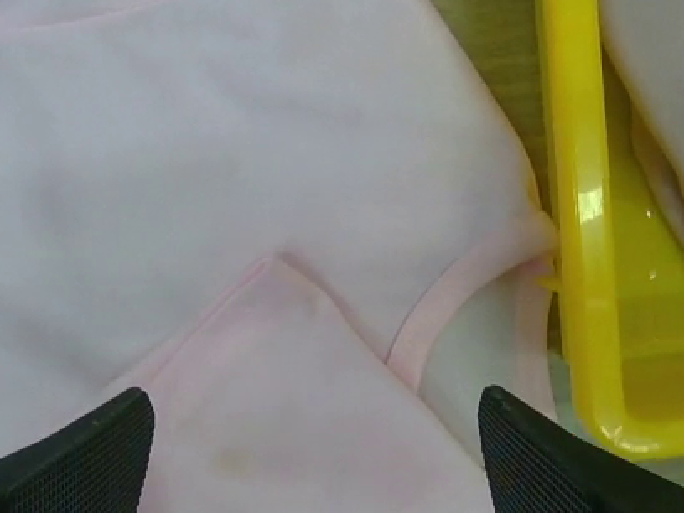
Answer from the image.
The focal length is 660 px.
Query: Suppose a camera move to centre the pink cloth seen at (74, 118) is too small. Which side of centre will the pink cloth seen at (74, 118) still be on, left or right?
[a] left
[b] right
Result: a
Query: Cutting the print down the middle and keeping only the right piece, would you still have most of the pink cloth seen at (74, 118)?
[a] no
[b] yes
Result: a
